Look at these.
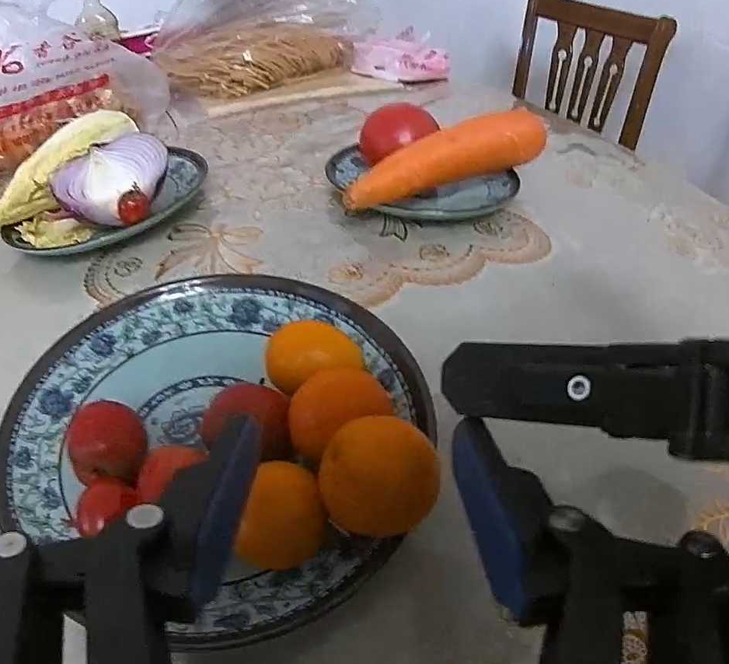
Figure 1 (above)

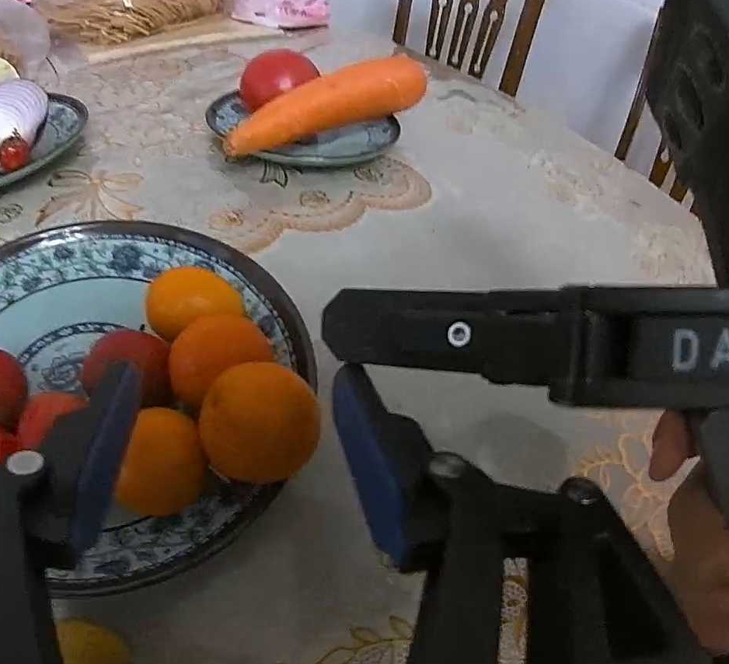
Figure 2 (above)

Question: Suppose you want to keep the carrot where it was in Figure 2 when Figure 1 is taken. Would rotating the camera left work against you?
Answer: yes

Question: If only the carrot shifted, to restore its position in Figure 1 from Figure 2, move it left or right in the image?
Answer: right

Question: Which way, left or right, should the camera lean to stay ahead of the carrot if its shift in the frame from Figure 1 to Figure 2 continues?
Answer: left

